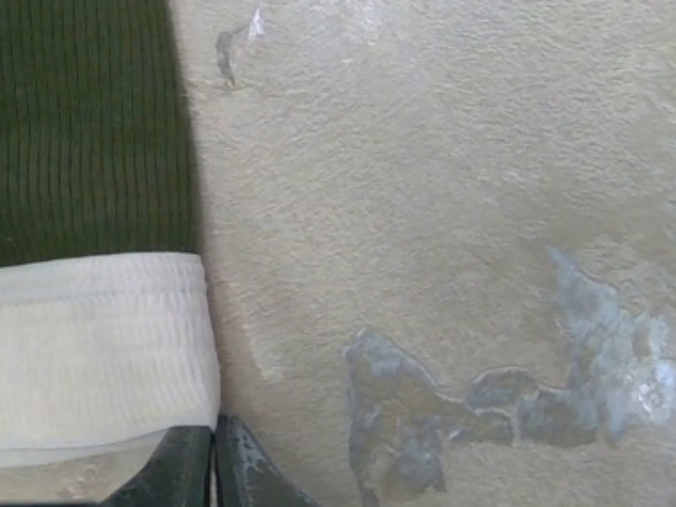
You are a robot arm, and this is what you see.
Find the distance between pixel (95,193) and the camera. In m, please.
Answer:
Roughly 0.152 m.
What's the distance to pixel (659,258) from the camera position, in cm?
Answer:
The depth is 13.7 cm.
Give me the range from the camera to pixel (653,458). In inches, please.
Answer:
5.4 in from the camera.
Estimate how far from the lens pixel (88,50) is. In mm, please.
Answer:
Close to 154 mm.
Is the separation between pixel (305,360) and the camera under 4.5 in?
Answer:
no
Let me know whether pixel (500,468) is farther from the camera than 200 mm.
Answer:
no
